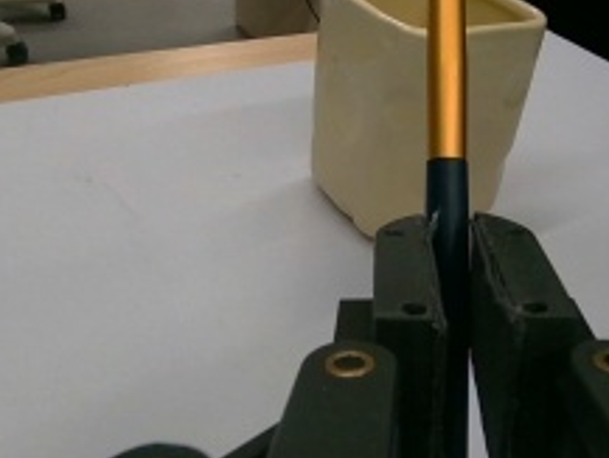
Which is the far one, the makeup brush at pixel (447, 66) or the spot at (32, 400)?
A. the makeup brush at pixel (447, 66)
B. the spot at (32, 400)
B.
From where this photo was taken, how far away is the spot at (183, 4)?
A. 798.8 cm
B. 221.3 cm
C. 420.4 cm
B.
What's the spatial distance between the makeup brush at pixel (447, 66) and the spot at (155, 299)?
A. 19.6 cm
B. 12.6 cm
A.
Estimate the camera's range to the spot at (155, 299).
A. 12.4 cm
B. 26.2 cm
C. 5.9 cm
B.
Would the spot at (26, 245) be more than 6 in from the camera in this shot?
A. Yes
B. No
A.
